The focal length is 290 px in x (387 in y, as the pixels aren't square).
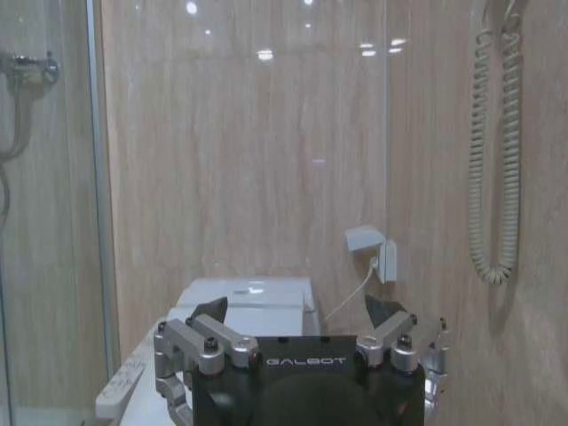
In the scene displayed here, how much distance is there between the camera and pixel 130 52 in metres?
1.113

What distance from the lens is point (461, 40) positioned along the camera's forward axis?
0.530 m

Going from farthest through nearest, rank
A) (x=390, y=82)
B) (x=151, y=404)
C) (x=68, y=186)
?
1. (x=68, y=186)
2. (x=390, y=82)
3. (x=151, y=404)

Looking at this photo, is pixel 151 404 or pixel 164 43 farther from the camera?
pixel 164 43

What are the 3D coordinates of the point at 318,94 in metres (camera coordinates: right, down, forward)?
(0.118, -0.330, 1.039)

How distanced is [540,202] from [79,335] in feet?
4.410

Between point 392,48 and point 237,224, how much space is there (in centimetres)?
70.7

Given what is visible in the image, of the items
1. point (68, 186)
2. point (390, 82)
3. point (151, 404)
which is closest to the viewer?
point (151, 404)

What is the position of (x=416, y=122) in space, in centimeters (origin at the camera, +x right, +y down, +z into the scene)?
(34.2, -18.3, 74.6)

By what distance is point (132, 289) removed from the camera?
44.97 inches

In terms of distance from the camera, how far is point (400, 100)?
0.876 meters

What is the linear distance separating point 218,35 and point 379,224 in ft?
2.605

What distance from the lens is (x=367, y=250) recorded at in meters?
1.055

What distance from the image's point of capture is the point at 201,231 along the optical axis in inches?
43.41

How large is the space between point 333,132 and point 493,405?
76.8 cm

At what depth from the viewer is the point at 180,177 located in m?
1.097

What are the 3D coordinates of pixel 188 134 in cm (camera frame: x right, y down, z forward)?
(-36.5, -23.2, 108.4)

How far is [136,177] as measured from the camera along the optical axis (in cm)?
111.5

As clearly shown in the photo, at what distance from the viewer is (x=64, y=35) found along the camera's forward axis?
108.9 cm

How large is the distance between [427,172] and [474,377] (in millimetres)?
343

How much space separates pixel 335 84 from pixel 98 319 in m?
1.120

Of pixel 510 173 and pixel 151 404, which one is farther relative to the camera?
pixel 151 404
